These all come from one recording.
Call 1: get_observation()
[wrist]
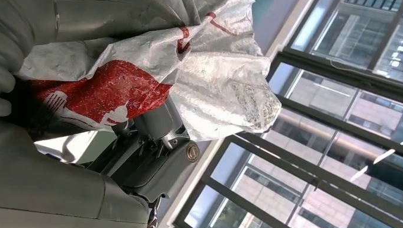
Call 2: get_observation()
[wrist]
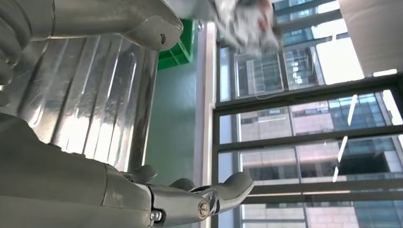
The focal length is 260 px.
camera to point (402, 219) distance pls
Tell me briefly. Judging by eye, point (402, 219) is 232 centimeters from the camera.
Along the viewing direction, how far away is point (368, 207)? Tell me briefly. Along the camera's viewing axis, point (368, 207) is 244 centimeters out.
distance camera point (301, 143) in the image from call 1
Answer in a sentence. The camera sees point (301, 143) in the image from call 1 at a depth of 280 centimeters.
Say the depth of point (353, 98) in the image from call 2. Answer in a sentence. The range from the camera to point (353, 98) in the image from call 2 is 291 centimeters.
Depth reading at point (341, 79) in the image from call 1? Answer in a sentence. Point (341, 79) in the image from call 1 lies at roughly 287 centimeters from the camera.
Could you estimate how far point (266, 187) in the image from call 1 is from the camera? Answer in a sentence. Point (266, 187) in the image from call 1 appears at a camera distance of 275 centimeters.
